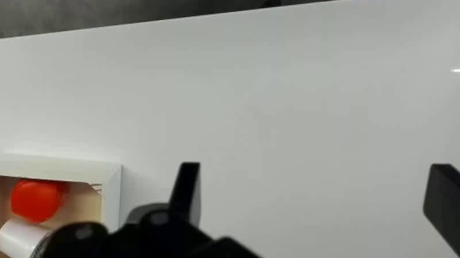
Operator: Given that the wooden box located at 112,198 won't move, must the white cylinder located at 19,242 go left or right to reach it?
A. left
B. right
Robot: B.
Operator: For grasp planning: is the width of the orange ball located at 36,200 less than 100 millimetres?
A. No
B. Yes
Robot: B.
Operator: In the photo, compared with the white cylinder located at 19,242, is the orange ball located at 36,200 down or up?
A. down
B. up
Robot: B.
